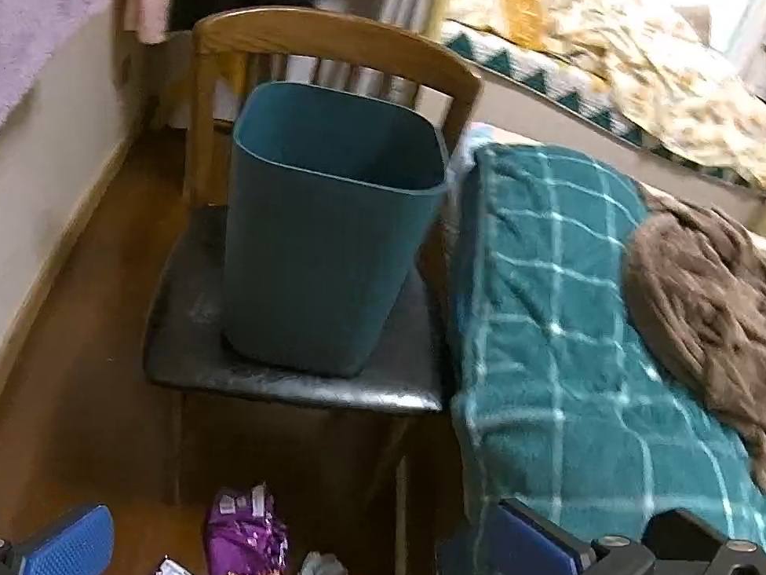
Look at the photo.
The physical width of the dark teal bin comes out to 20.6 centimetres.
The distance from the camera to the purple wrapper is 101.6 centimetres.
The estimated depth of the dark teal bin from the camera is 60.7 centimetres.
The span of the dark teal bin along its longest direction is 35.3 centimetres.
